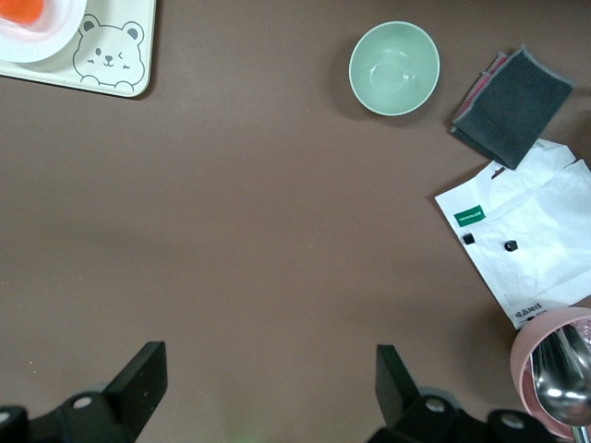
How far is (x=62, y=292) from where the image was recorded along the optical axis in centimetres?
63.2

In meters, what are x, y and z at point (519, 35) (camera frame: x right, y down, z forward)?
(0.318, -0.270, 0.509)

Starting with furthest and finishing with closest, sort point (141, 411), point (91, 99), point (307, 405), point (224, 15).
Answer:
point (307, 405) → point (91, 99) → point (224, 15) → point (141, 411)

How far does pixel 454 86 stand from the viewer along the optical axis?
1.730 ft

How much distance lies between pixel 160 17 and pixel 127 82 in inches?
4.30

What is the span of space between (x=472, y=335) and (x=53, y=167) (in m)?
0.758

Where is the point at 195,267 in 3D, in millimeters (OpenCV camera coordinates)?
(-175, 75, 609)

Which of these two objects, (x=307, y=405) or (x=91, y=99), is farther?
(x=307, y=405)

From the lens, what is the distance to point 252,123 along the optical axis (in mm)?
557

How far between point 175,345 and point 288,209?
322 mm

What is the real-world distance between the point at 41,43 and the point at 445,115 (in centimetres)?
63.1

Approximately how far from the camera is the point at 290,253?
59.3 centimetres

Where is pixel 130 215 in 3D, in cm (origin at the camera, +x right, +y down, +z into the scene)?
(-28.1, -1.3, 59.8)

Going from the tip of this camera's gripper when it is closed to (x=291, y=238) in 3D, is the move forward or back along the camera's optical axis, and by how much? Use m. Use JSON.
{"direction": "forward", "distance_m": 0.424}

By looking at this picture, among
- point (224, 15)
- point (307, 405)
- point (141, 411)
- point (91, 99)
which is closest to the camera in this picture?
point (141, 411)

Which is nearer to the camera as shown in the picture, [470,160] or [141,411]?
[141,411]

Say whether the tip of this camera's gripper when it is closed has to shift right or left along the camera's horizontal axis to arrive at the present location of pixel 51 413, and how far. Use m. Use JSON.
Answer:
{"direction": "left", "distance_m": 0.060}

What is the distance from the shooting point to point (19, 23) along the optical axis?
0.529 meters

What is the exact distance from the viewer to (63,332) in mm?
648

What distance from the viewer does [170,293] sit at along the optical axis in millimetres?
621

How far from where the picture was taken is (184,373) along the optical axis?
0.650 metres

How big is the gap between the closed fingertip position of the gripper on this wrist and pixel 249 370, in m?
0.524

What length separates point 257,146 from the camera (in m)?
0.564

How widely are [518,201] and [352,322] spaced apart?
326 millimetres

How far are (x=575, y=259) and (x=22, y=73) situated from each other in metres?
0.924

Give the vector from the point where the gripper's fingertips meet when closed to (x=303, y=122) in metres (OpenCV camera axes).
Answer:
(0.019, -0.215, 0.388)
